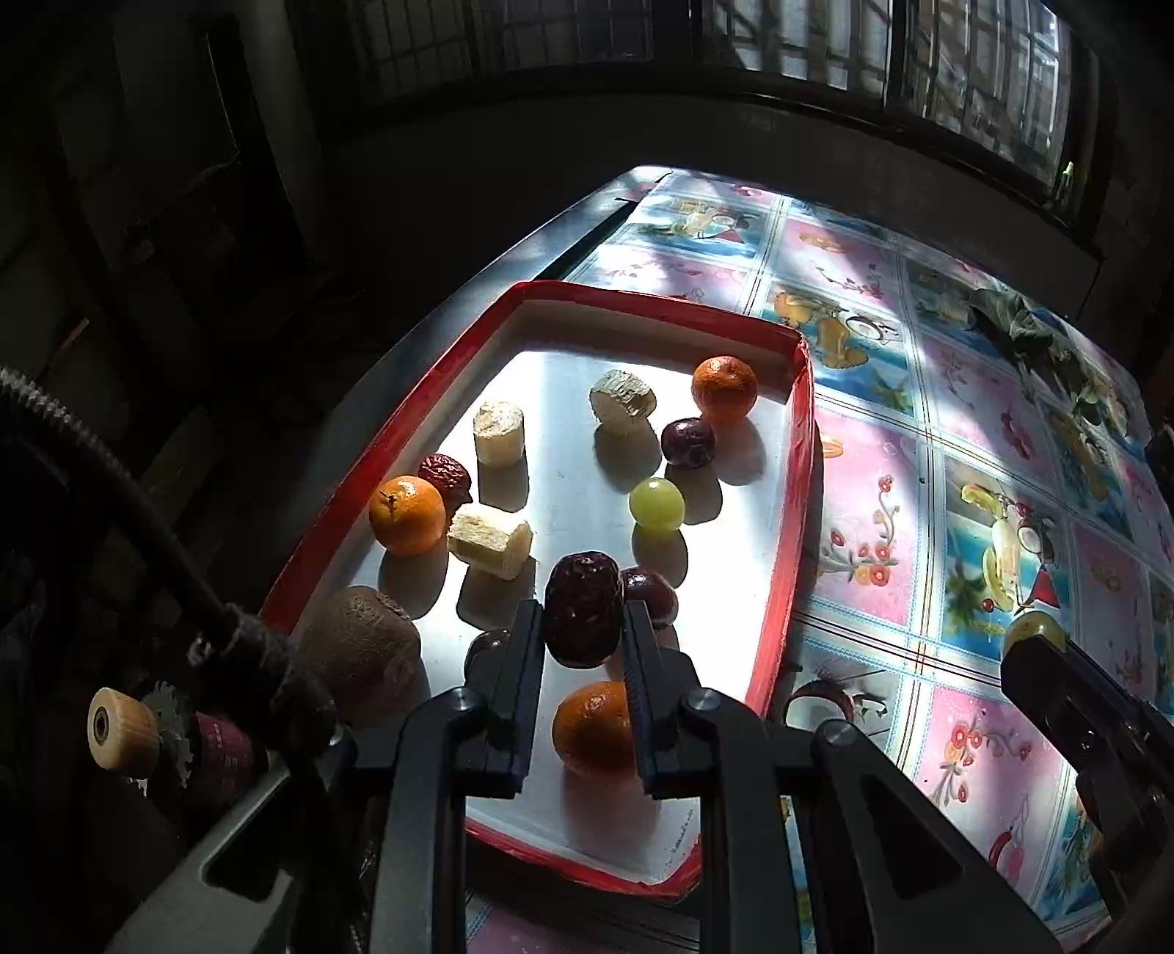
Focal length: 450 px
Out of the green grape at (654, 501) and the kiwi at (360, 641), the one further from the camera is the green grape.
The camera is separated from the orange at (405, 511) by 185 mm.
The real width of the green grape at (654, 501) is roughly 24 mm.
